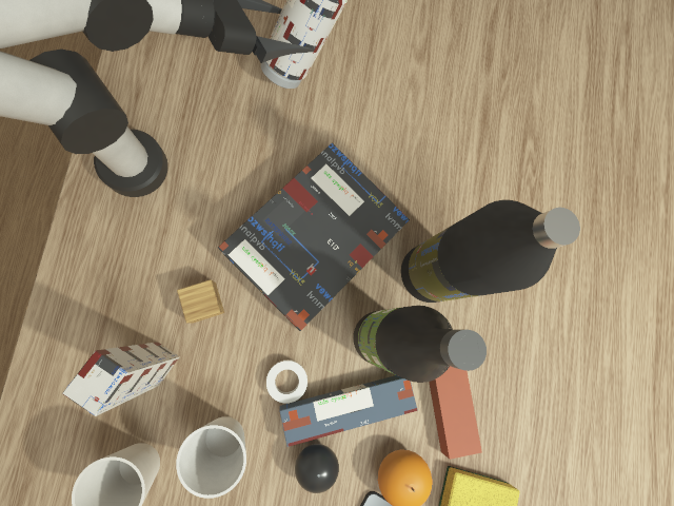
z offset the spot at [20, 49] from the ball near [316, 468] = 85.0 cm
the cup near [118, 478] camera distance = 53.7 cm
the box near [347, 409] depth value = 56.0 cm
the cup near [118, 478] to the box near [347, 409] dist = 29.5 cm
the block near [455, 414] z distance from camera = 58.0 cm
depth at the spot at [391, 411] = 56.6 cm
